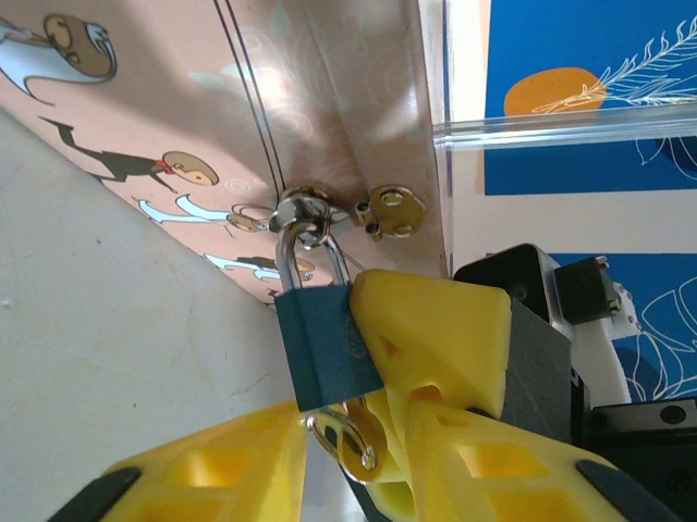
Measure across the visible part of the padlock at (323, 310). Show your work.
True size ≈ 1.6 cm
Endpoints: (280, 323), (348, 303)
Size in pixels = √((348 - 280)² + (323 - 303)²) = 71 px
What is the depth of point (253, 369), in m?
0.190
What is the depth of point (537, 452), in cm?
6.6
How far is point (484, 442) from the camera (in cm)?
7.0
